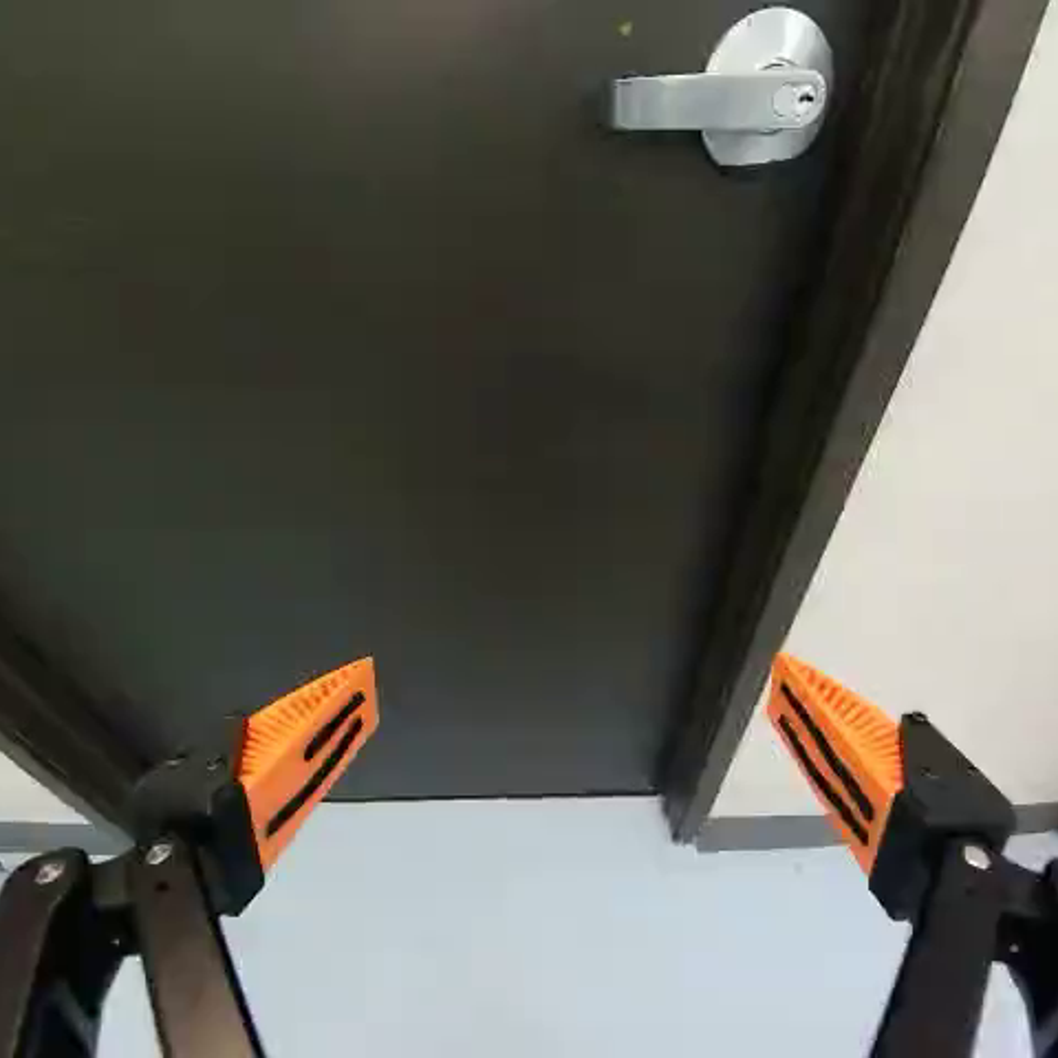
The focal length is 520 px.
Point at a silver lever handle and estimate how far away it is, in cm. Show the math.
Pixel: (770, 100)
Endpoints: (611, 101), (823, 101)
Span in the image = 823 - 611 = 212 px
Physical span ~ 11.9 cm
Depth = focal length * physical span / span in the image = 520 * 11.9 / 212 = 29.2 cm
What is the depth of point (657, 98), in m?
0.290
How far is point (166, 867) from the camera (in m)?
0.100
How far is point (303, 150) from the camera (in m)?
0.356
